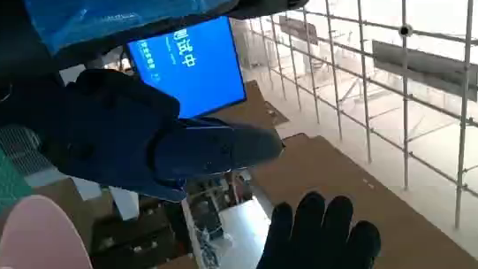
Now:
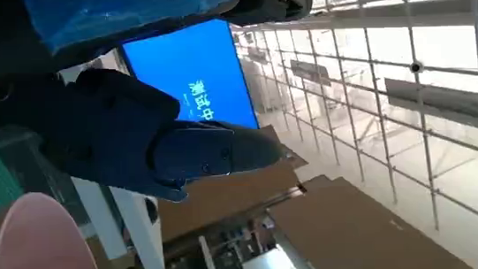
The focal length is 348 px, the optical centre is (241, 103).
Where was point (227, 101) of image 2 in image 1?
[210, 47]
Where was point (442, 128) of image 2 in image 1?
[422, 94]
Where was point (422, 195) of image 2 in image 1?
[396, 157]
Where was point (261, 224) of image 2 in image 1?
[238, 176]
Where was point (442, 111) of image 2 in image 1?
[425, 77]
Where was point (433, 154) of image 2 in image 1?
[411, 118]
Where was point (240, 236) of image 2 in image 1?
[218, 186]
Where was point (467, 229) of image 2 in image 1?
[434, 190]
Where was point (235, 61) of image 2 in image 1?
hidden
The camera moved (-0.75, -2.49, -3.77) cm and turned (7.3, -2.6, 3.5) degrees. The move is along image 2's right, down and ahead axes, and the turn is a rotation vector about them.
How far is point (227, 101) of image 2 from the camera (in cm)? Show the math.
Match in image 1: (210, 47)
Lens distortion: small
With the camera's turn undone = (210, 47) rotated by (-7.3, 2.6, -3.5) degrees = (224, 93)
Shift in y = 93 - 101 = -8 px, too small to triangulate
Depth: about 120.1 cm
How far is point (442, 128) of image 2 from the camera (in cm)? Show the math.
Match in image 1: (422, 94)
Lens distortion: small
With the camera's turn undone = (422, 94) rotated by (-7.3, 2.6, -3.5) degrees = (444, 127)
Shift in x = 444 - 442 = 2 px, too small to triangulate
Depth: about 356.0 cm
